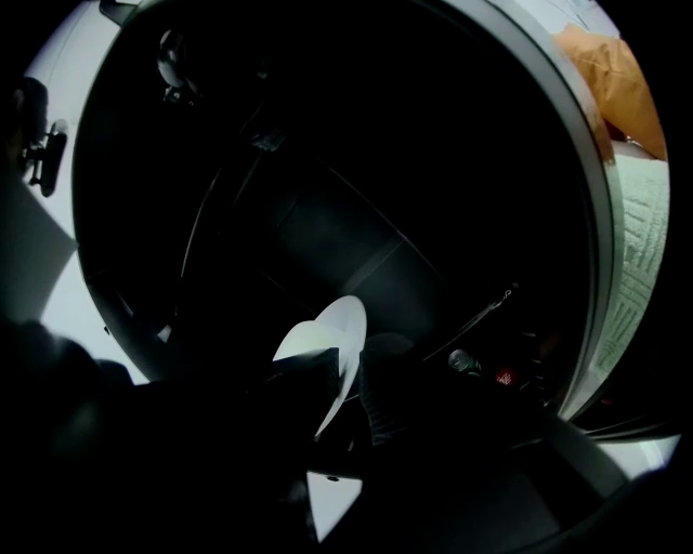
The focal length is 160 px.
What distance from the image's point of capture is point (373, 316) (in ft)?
1.245

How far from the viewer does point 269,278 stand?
359 mm

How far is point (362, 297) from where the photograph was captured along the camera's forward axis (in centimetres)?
36.4

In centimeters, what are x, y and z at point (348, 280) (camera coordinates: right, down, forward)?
(0.4, 1.4, 35.1)

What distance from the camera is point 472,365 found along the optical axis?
0.263m

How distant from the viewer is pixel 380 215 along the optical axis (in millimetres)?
291

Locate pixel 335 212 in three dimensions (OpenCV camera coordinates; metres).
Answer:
(-0.021, -0.117, 0.299)

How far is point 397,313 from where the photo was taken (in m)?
0.371

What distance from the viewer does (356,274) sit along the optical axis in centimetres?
34.4

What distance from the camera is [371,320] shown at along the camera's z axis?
0.385 m

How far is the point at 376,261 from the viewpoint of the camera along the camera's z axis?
1.079 feet

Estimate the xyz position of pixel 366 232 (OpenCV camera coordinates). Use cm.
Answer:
(3.8, -8.1, 30.7)
